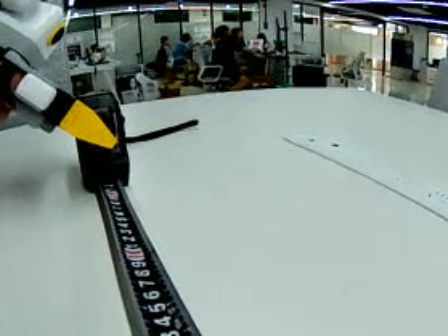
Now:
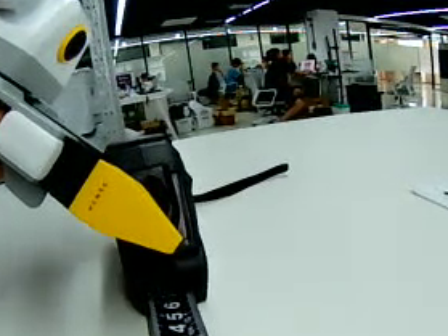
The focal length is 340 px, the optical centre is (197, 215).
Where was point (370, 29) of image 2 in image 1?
[324, 14]
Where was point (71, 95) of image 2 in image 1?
hidden
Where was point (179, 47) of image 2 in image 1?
[130, 20]
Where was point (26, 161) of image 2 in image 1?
[37, 100]
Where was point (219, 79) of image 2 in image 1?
[167, 53]
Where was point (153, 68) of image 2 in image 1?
[103, 39]
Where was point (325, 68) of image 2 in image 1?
[273, 48]
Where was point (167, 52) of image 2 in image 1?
[118, 24]
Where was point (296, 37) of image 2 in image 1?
[249, 16]
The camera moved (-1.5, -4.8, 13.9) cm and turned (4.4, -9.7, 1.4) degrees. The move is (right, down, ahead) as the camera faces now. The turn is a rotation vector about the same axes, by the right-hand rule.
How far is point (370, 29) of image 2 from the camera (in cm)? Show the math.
In image 1: (324, 14)
Lens distortion: too large to triangulate
Depth ≈ 500.8 cm
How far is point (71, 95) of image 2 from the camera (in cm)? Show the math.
In image 1: hidden, so can't triangulate
Depth ≈ 114.9 cm
